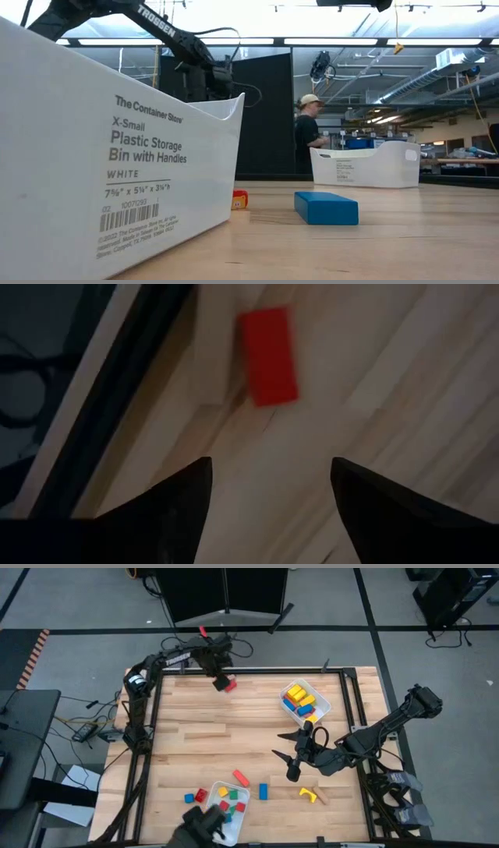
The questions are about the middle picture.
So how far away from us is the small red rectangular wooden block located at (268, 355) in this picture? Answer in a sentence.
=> The small red rectangular wooden block located at (268, 355) is at a depth of 159 mm.
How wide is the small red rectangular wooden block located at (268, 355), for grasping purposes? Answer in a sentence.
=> The small red rectangular wooden block located at (268, 355) has a width of 31 mm.
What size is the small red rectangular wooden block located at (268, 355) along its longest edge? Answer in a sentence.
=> The longest measurement of the small red rectangular wooden block located at (268, 355) is around 59 mm.
